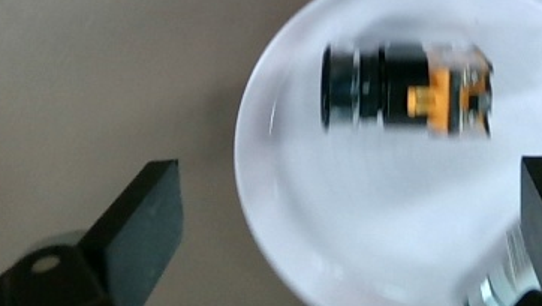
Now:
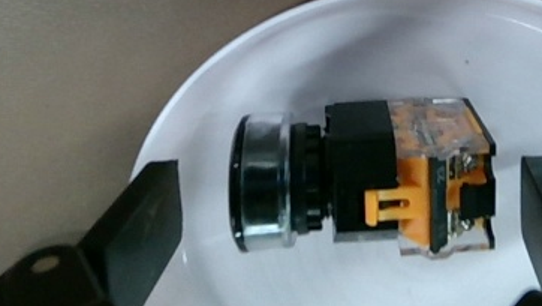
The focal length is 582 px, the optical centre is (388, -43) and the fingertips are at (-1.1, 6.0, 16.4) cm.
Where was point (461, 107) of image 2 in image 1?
[471, 48]
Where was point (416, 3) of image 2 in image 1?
out of view
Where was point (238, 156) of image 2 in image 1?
[327, 69]
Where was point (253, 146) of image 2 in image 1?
[336, 63]
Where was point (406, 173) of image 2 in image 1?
[435, 83]
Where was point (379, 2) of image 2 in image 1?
out of view
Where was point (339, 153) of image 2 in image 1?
[392, 69]
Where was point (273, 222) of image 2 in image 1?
[348, 110]
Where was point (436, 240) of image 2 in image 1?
[452, 126]
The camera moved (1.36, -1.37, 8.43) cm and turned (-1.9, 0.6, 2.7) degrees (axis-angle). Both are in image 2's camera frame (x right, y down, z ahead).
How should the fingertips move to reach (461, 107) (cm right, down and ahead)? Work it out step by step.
Same point in image 1: (471, 48)
Lens distortion: small
Corrected for the turn = (471, 48) rotated by (1.9, -0.6, -2.7) degrees = (468, 24)
Parallax in y = 24 - 107 = -83 px
Pixels from centre = 24 - (-43) = 67 px
Depth = (focal length × move down - pixels from centre × move ahead) / parallax = (582 × (-1.37) - 67 × 8.43) / (-83) = (-797.34 - 564.81) / (-83) = -1362.15 / (-83) = 16.4 cm
Right of the camera = (x - centre x) × depth / focal length = (461 - 388) × 16.4 / 582 = 2.1 cm
Down from the camera = (y - centre y) × depth / focal length = (107 - (-43)) × 16.4 / 582 = 4.2 cm
Offset = (right, down, depth) - fingertips = (2.1, 4.2, 16.4) - (-1.1, 6.0, 16.4) = (3.2, -1.8, 0.0) cm
Between the fingers? maybe
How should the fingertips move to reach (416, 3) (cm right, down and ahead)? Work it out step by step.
Same point in image 1: out of view, so can't triangulate
Estimated depth ≈ 16.7 cm
Right of the camera = (x - centre x) × depth / focal length = (416 - 388) × 16.7 / 582 = 0.8 cm
Down from the camera = (y - centre y) × depth / focal length = (3 - (-43)) × 16.7 / 582 = 1.3 cm
Offset = (right, down, depth) - fingertips = (0.8, 1.3, 16.7) - (-1.1, 6.0, 16.4) = (1.9, -4.7, 0.3) cm
Between the fingers? no
